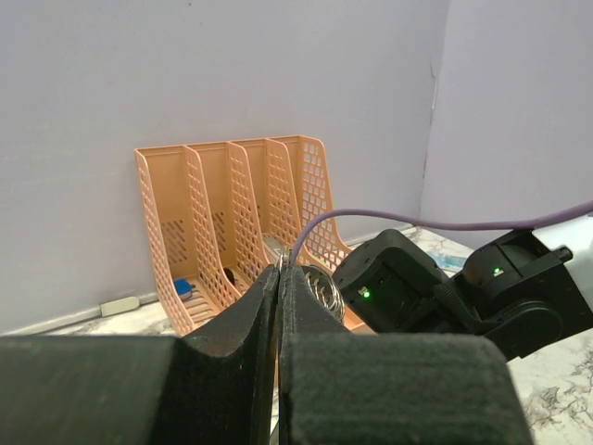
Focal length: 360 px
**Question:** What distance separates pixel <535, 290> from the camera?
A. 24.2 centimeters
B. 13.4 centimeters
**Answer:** A. 24.2 centimeters

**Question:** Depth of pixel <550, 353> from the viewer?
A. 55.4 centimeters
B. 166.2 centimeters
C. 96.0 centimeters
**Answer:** A. 55.4 centimeters

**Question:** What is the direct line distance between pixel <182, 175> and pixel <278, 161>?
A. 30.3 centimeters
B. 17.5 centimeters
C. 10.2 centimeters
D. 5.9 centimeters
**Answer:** B. 17.5 centimeters

